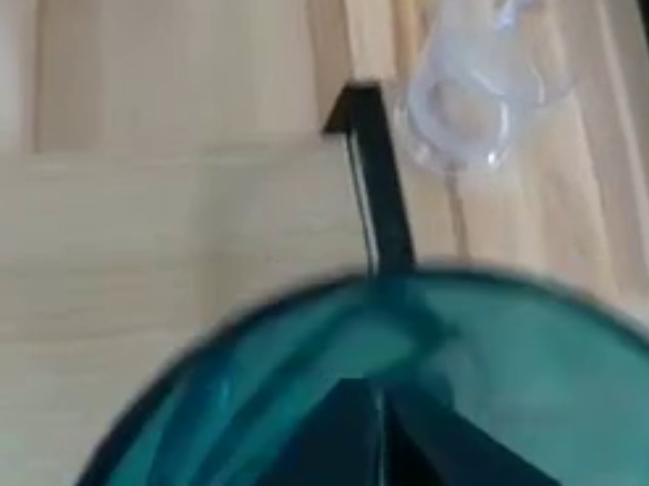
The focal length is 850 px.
Which is the more faraway one, the surface at (235, 269) or the surface at (285, 103)?
=> The surface at (285, 103) is further away.
What's the range from the camera to the surface at (340, 395)?
=> 100mm, roughly.
Identify the one closer to the camera: the surface at (332, 174) or the surface at (581, 214).
=> The surface at (332, 174) is the nearer one.
How far does the surface at (463, 164) lie from the point of view of this shot?
=> 458mm or so.
Distance of the surface at (387, 400) from the lens?
=> Roughly 101mm.
Checking: how far is the surface at (387, 400) from the surface at (581, 214)?
=> approx 391mm
